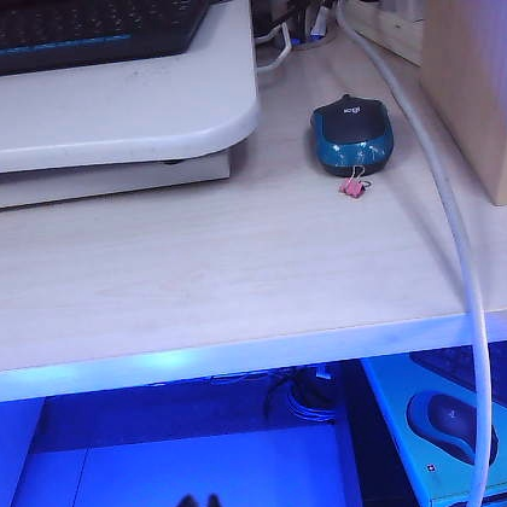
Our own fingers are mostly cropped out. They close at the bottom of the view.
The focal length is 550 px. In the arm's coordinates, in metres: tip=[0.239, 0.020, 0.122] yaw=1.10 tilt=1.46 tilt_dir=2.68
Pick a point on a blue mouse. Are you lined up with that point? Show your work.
Blue mouse: at (354, 134)
Going straight down, the gripper lands: below the picture
Offset right in the picture ≈ 0.061 m
Offset up in the picture ≈ 0.314 m
Picture right, in the arm's axes = (cos(yaw), sin(yaw)) = (cos(1.10), sin(1.10)) = (0.454, 0.891)
Picture up, in the arm's axes = (-sin(yaw), cos(yaw)) = (-0.891, 0.454)
Move = offset right × picture right + offset up × picture up = 0.061 × (0.454, 0.891) + 0.314 × (-0.891, 0.454) = (-0.252, 0.197) m
New position = tip + move = (0.239, 0.020) + (-0.252, 0.197) = (-0.013, 0.217) m
Length of the move = √((-0.252)² + 0.197²) = 0.320 m
Lined up (within 0.02 m)? 0.320 ≥ 0.02, so no
